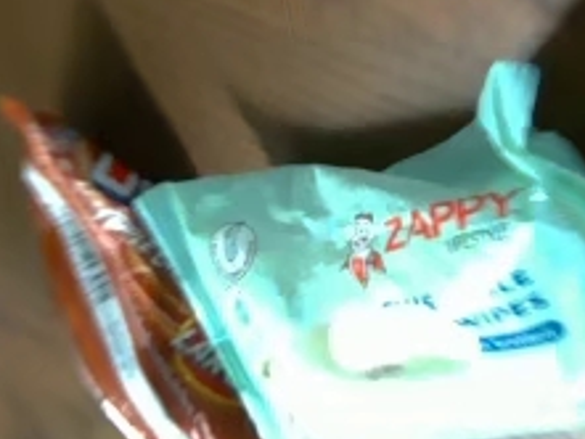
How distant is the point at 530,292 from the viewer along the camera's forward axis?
0.508ft

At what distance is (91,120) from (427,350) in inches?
5.81

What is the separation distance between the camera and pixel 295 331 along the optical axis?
7.58 inches

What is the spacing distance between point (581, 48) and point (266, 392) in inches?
4.24

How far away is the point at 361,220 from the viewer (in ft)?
0.59

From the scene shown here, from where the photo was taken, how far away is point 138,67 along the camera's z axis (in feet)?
0.81

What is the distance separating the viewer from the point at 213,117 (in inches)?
9.31

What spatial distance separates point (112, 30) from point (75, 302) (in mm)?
84

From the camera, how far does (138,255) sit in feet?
0.81

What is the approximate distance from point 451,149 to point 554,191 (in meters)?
0.03

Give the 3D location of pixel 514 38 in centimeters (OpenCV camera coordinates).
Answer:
(4.4, -3.6, 17.1)

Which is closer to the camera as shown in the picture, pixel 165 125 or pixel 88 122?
pixel 165 125

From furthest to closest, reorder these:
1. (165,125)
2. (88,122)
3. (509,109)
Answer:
(88,122)
(165,125)
(509,109)

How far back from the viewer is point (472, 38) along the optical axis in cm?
17.6

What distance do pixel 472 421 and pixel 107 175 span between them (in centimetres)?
12.5

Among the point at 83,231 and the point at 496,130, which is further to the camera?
the point at 83,231

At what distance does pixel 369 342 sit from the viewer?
0.594ft

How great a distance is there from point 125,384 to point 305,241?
9.3cm

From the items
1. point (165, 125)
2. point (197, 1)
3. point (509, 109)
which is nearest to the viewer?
point (509, 109)

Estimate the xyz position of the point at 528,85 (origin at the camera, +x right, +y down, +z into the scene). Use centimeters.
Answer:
(4.1, -2.3, 14.9)

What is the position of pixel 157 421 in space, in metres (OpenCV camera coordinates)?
(-0.039, 0.058, 0.251)

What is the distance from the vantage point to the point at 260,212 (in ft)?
0.66

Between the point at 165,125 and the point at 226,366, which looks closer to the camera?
the point at 226,366
